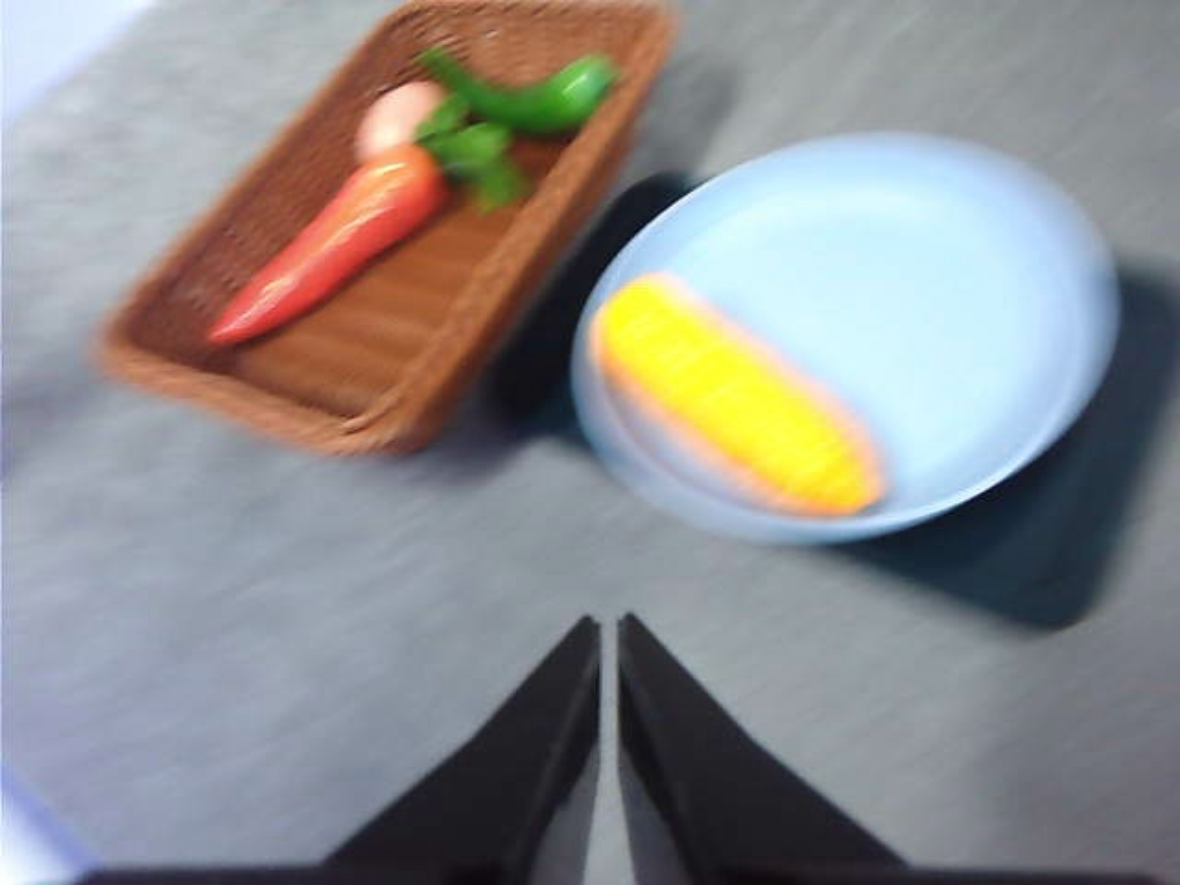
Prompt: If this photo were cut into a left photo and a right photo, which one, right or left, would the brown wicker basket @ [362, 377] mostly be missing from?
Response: Right

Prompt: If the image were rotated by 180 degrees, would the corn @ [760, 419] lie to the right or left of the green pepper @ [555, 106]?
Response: Left

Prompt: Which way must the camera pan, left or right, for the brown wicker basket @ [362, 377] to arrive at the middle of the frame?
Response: Left

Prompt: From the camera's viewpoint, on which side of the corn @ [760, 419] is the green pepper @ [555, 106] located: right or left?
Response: Left

